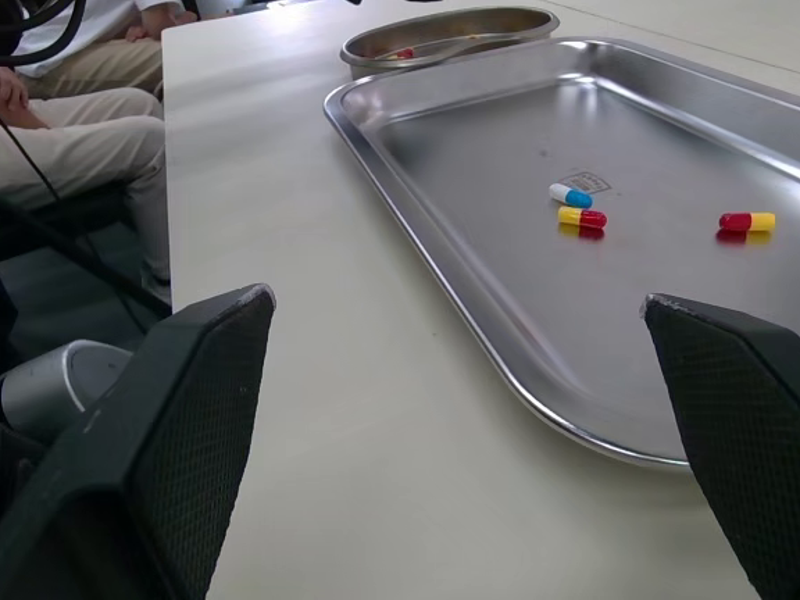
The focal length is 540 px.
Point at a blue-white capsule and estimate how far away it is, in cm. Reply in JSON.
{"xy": [560, 190], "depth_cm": 24.7}
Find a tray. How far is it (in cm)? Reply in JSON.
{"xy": [677, 142], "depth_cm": 28.4}
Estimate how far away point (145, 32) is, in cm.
105.6
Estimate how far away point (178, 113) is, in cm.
40.7
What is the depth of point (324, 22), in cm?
59.6
